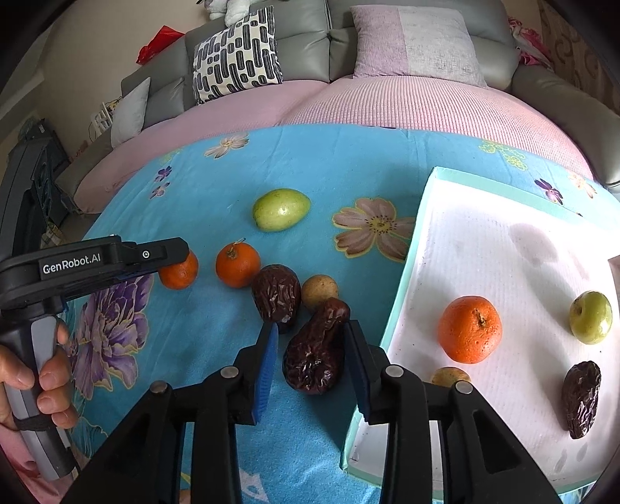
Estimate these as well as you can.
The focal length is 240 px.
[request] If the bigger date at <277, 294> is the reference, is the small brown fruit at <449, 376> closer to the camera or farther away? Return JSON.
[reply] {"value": "closer"}
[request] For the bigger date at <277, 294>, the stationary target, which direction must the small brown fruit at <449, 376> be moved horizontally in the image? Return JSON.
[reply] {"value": "left"}
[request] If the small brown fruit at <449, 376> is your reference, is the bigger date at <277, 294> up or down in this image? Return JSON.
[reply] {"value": "up"}
